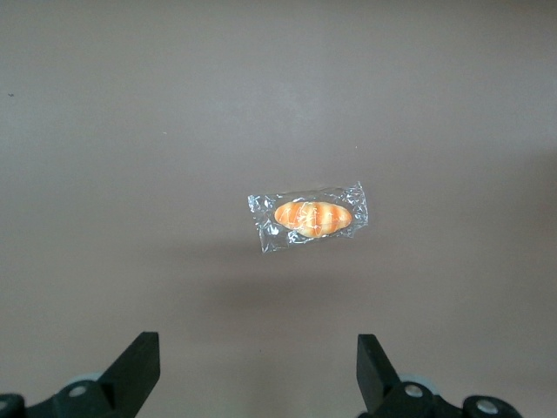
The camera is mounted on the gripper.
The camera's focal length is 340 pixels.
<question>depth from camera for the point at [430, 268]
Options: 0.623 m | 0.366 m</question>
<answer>0.623 m</answer>
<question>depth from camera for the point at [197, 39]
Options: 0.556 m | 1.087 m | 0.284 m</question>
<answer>0.556 m</answer>
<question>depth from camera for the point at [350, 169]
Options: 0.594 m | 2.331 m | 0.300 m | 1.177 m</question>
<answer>0.594 m</answer>
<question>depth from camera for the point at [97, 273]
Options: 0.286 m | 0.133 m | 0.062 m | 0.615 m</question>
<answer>0.615 m</answer>
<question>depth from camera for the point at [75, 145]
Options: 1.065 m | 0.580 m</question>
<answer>0.580 m</answer>
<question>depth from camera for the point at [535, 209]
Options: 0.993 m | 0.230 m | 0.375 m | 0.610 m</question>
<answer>0.610 m</answer>
